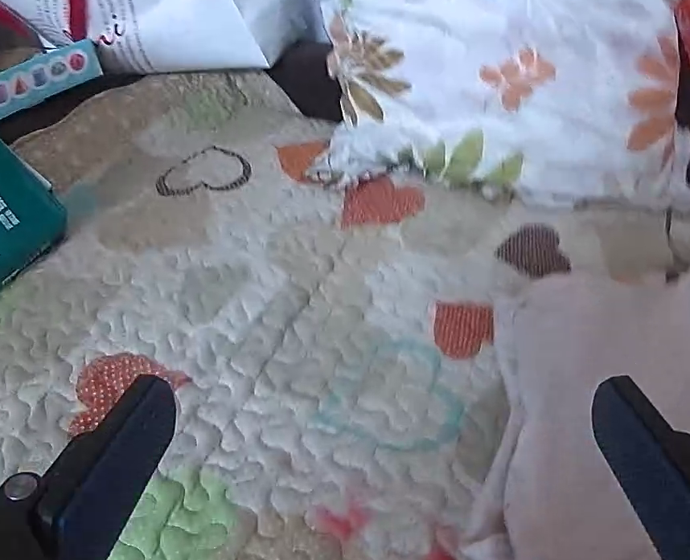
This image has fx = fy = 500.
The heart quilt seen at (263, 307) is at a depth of 14.5 in.
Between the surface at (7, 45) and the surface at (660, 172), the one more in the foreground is the surface at (660, 172).
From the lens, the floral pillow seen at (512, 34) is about 17.8 in away.
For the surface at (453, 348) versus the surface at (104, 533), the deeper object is the surface at (453, 348).
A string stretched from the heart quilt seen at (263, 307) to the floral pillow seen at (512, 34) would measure 14.7 in.
